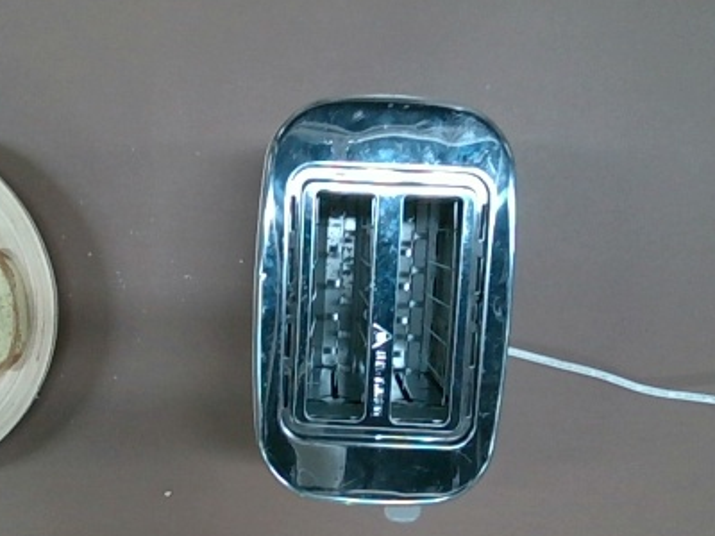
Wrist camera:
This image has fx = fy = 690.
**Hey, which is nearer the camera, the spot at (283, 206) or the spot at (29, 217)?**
The spot at (283, 206)

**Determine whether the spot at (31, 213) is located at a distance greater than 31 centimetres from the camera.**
Yes

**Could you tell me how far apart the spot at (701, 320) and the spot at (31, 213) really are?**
Approximately 59 centimetres

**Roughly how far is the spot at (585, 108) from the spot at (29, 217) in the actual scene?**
Approximately 48 centimetres

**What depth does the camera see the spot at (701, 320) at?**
Approximately 61 centimetres

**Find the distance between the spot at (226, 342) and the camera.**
Approximately 60 centimetres

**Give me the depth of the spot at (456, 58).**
Approximately 59 centimetres

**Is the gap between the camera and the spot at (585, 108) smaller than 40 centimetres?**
No

